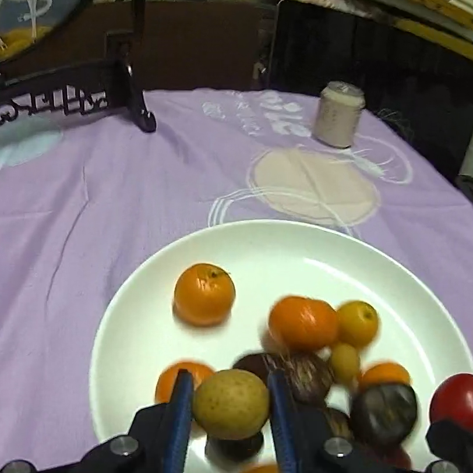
Prompt: Which way, left or right in the image, would the yellow fruit near (356, 316) be shoved if the orange oval fruit near (204, 289) were pushed straight into it?
(1) right
(2) left
Response: 1

Prompt: Which way should I push the yellow fruit near (356, 316) to get it closer to the orange oval fruit near (204, 289): right or left, from the camera's view?
(1) left
(2) right
Response: 1

